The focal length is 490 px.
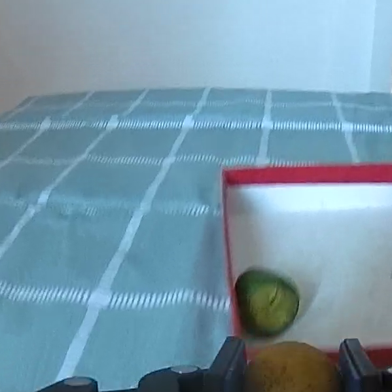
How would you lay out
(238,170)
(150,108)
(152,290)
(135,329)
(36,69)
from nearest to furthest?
(135,329) < (152,290) < (238,170) < (150,108) < (36,69)

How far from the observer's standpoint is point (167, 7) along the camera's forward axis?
0.85 meters

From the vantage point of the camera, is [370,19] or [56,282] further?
[370,19]

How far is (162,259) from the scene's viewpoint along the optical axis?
12.23 inches

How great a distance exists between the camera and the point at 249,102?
636 mm

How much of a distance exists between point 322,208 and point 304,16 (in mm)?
642

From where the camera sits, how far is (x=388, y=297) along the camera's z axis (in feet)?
0.84

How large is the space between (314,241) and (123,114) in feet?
1.17

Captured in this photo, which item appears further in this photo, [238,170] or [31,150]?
[31,150]

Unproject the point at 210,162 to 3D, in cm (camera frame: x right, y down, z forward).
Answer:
(1.3, -3.1, 45.2)

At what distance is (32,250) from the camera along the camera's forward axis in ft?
1.07

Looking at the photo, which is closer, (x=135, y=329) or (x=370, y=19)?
(x=135, y=329)

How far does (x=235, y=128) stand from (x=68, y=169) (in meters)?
0.19

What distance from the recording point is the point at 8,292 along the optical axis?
0.939 ft

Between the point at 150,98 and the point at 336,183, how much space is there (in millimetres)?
386

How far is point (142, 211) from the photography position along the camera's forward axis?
1.213ft

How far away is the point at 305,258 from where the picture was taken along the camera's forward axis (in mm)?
298

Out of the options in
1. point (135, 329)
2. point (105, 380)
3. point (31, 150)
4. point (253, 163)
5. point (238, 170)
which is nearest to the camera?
point (105, 380)

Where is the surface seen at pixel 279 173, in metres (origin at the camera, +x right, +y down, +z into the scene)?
(0.060, -0.016, 0.350)

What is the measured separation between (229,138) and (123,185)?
0.484 ft

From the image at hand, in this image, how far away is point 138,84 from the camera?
90.3 cm

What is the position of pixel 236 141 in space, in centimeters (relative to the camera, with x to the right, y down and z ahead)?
(4.0, -5.6, 50.0)

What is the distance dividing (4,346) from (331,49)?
0.84 metres
